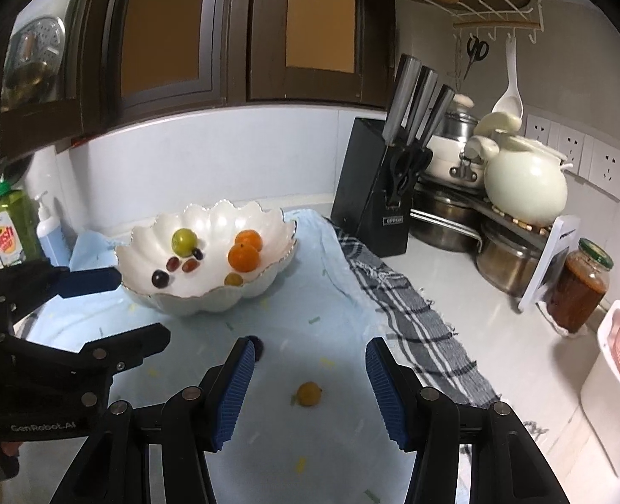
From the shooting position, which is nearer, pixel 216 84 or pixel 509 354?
pixel 509 354

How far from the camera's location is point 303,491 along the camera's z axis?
5.40 inches

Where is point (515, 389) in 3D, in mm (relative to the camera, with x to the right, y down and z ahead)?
(246, 156, 205)

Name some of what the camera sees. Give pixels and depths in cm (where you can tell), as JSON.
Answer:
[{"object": "yellow fruit", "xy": [308, 394], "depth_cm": 20.8}, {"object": "dark grape", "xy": [258, 346]}]

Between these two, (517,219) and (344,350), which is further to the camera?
(517,219)

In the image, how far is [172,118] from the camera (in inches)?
15.16

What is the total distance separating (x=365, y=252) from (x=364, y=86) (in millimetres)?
419

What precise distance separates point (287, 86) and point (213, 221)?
33.0cm

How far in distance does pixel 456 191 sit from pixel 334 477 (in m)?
0.471

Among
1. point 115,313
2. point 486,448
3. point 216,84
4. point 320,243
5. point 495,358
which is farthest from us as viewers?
point 216,84

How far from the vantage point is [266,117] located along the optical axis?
44.7cm

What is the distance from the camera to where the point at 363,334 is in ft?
0.910

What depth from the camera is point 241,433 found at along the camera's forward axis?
0.181 metres

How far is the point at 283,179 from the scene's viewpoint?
0.524 m

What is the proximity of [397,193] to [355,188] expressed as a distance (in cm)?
7.7

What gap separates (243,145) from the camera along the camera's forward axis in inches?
18.13

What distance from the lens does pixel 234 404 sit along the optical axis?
0.079 meters

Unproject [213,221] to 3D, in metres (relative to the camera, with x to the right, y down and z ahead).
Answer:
(-0.183, -0.061, 0.470)
